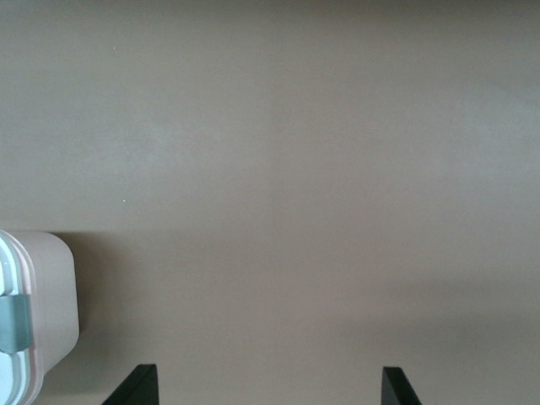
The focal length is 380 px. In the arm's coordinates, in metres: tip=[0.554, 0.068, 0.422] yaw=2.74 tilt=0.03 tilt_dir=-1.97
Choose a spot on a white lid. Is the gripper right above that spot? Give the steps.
White lid: at (6, 320)
Where the gripper would land: (289, 254)
Error right in the picture ≈ -0.314 m
Error up in the picture ≈ -0.050 m
Picture right, in the arm's axes = (cos(yaw), sin(yaw)) = (cos(2.74), sin(2.74)) = (-0.920, 0.391)
Picture up, in the arm's axes = (-sin(yaw), cos(yaw)) = (-0.391, -0.920)
Move = error right * picture right + error up * picture up = -0.314 * (-0.920, 0.391) + (-0.050) * (-0.391, -0.920) = (0.308, -0.077) m
Goal = tip + move = (0.554, 0.068) + (0.308, -0.077) = (0.862, -0.009) m
Length of the move = sqrt(0.308^2 + (-0.077)^2) = 0.317 m
Lined up (within 0.02 m)? 0.317 >= 0.02, so no
